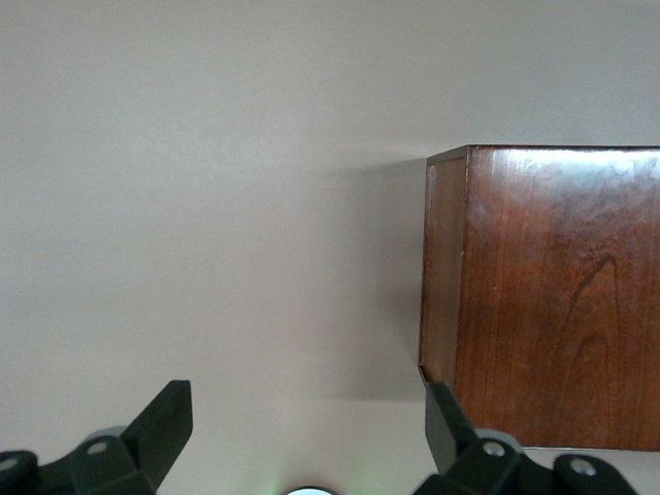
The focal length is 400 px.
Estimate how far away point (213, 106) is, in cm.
61.7
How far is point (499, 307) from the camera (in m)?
0.435
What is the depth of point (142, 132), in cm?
62.6
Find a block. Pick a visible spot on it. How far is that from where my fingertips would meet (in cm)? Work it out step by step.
Where the fingertips would meet: at (308, 403), depth ≈ 16.4 cm
Block: at (539, 329), depth ≈ 43.8 cm
Forward = object depth - fingertip depth = 43.8 - 16.4 = 27.4 cm
Right of the fingertips ≈ 23.8 cm
Down from the fingertips ≈ 2.3 cm
Total distance = sqrt(forward^2 + right^2 + down^2) = sqrt(27.4^2 + 23.8^2 + 2.3^2) = 36.4 cm
